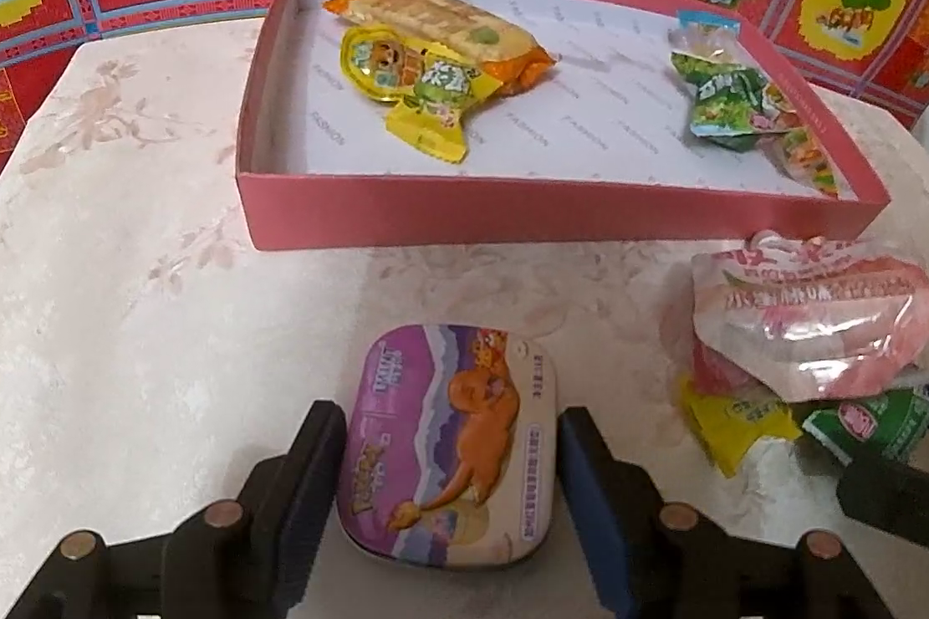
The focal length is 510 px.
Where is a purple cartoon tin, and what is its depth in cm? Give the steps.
Location: (451, 436)
Opposite edges: (349, 434), (555, 458)
Apparent span = √((555 - 349)² + (458 - 434)²) = 207 px
Physical span ≈ 4.6 cm
Depth = focal length · physical span / apparent span = 510 · 4.6 / 207 = 11.3 cm
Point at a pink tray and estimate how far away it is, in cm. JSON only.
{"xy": [302, 198], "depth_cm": 13.6}
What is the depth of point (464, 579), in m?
0.108
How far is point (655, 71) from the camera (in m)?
0.251
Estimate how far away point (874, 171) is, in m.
0.187
